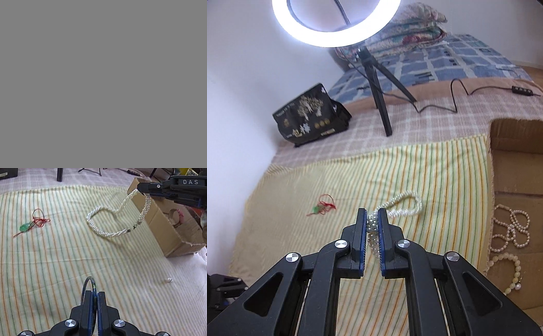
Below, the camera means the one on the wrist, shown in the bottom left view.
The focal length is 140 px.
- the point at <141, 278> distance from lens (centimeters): 25.4
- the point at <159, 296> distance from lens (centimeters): 24.4
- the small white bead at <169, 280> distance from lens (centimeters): 27.2
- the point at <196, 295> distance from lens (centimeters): 28.3
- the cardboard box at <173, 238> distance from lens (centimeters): 28.7
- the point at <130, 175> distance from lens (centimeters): 57.1
